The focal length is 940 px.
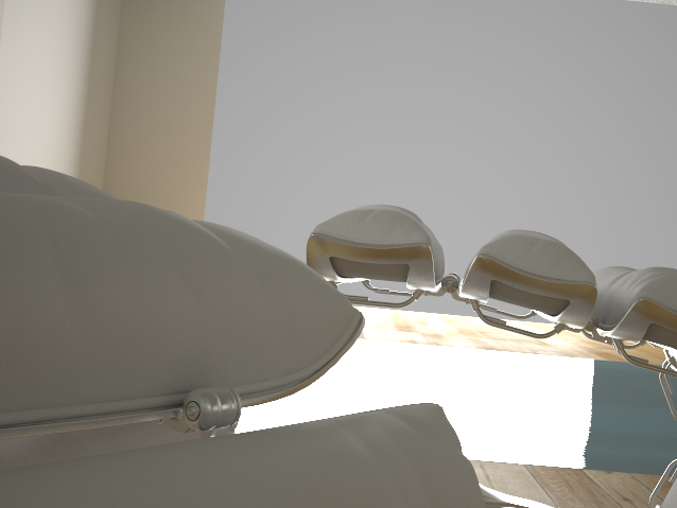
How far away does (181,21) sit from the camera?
690cm

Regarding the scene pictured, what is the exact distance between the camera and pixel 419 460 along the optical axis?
1.47ft

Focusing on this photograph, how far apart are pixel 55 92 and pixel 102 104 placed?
99 cm

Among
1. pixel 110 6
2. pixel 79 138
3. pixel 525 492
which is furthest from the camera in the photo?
pixel 110 6

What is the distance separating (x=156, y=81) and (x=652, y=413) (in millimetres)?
5074

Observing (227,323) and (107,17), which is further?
(107,17)

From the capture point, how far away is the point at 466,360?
3727mm

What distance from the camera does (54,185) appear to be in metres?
0.61

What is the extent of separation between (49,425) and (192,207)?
259 inches

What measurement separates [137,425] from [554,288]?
655mm

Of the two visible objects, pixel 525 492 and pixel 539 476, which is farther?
pixel 539 476

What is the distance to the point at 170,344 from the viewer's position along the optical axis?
45 centimetres

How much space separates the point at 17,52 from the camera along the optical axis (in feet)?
16.5

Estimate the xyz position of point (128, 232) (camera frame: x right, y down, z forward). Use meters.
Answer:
(-0.10, -0.01, 0.45)

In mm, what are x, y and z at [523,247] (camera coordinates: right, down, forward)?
(183, -6, 917)

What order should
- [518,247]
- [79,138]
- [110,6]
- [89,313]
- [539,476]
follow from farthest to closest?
[110,6]
[79,138]
[539,476]
[518,247]
[89,313]

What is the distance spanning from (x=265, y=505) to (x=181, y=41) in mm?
6839

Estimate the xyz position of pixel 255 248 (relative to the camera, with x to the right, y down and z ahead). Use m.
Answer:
(-0.05, 0.00, 0.52)

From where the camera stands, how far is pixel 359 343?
4055 millimetres

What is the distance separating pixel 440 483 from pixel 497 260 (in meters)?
0.48

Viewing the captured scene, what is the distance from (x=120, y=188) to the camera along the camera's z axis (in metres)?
6.91

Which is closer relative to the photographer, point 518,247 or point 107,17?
point 518,247

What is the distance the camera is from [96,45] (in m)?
6.39
